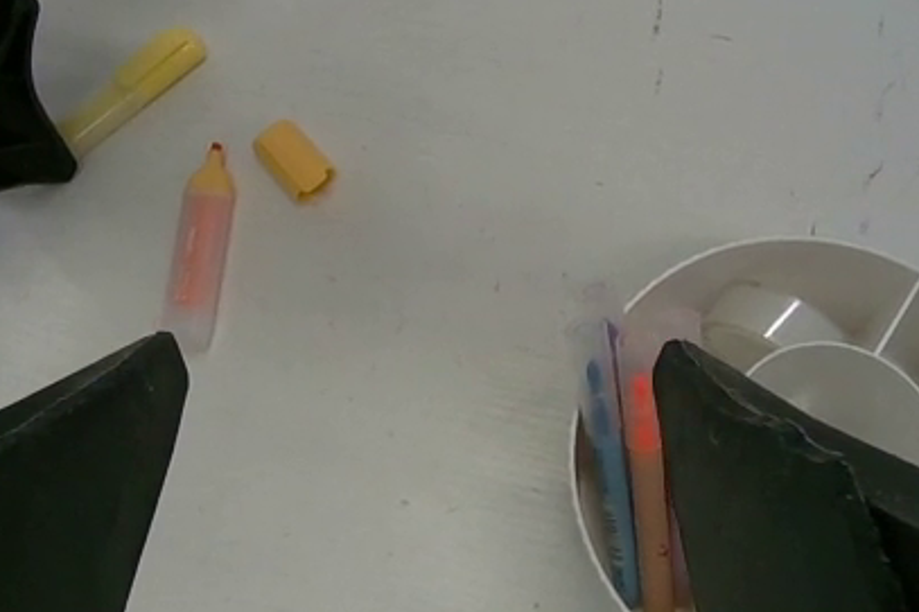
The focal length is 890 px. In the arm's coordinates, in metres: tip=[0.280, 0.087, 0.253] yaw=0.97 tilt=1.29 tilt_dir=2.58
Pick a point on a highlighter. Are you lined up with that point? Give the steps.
Highlighter: pixel (199, 247)
Going straight down, the gripper lands at: (513, 521)
Error right in the picture: about -0.143 m
Error up in the picture: about 0.122 m
Picture right, in the arm's axes = (cos(yaw), sin(yaw)) = (cos(0.97), sin(0.97)) = (0.565, 0.825)
Picture up, in the arm's axes = (-sin(yaw), cos(yaw)) = (-0.825, 0.565)
Move = error right * picture right + error up * picture up = -0.143 * (0.565, 0.825) + 0.122 * (-0.825, 0.565) = (-0.181, -0.049) m
Goal = tip + move = (0.280, 0.087) + (-0.181, -0.049) = (0.099, 0.038) m
Length of the move = sqrt((-0.181)^2 + (-0.049)^2) = 0.188 m
Lined up (within 0.02 m)? 0.188 >= 0.02, so no
